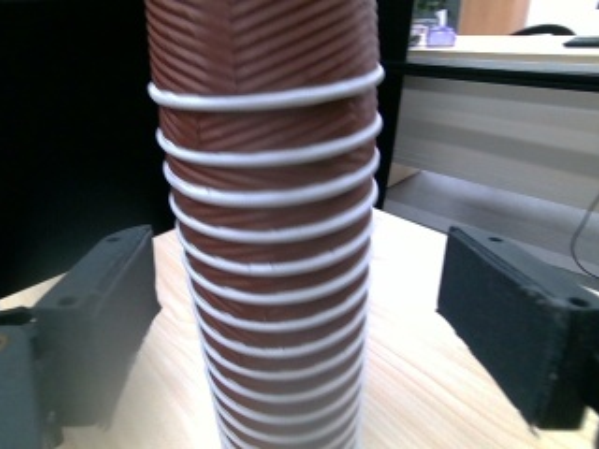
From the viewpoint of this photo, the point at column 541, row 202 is 154.9 cm away.
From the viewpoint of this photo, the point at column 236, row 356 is 17.0 cm away.
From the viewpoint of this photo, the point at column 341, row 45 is 12.5 cm away.
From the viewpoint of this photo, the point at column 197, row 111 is 12.7 cm away.
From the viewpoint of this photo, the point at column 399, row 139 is 185.8 cm away.
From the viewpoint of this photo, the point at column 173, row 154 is 14.2 cm away.
